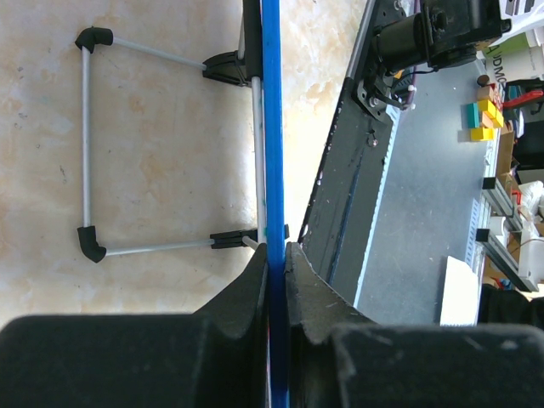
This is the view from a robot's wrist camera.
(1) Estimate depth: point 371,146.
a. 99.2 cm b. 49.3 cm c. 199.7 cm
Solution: b
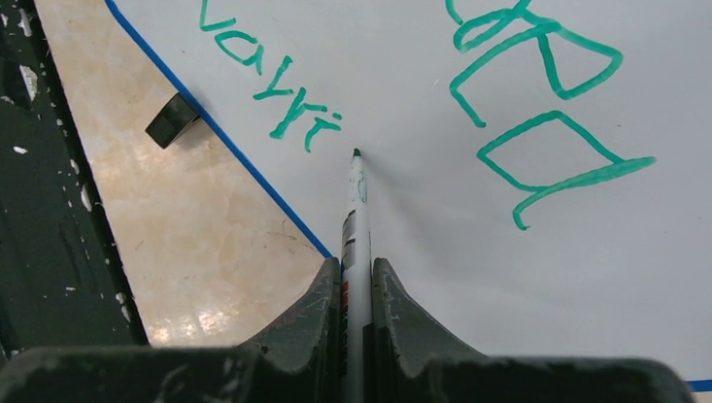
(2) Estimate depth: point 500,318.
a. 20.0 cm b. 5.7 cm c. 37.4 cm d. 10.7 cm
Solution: a
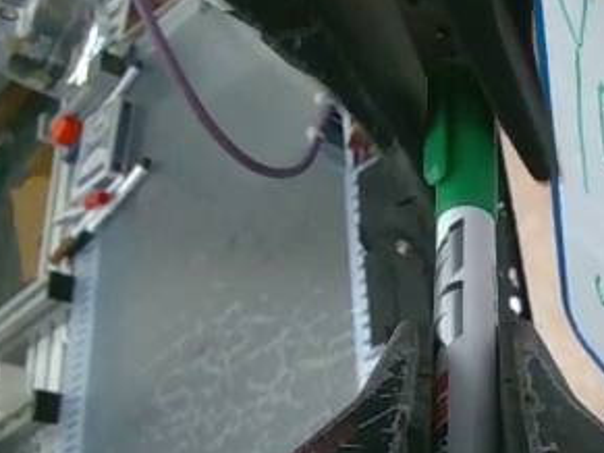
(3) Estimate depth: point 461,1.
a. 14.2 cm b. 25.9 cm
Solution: a
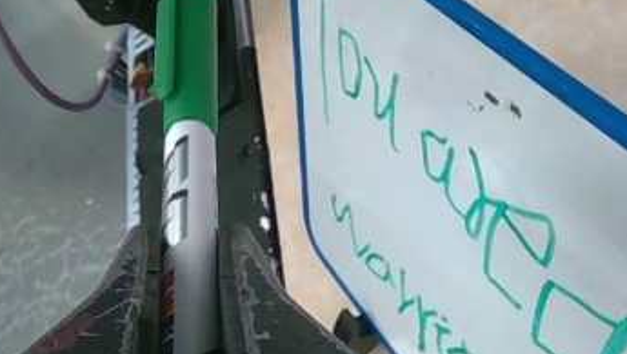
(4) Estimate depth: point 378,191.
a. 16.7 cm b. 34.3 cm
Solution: b
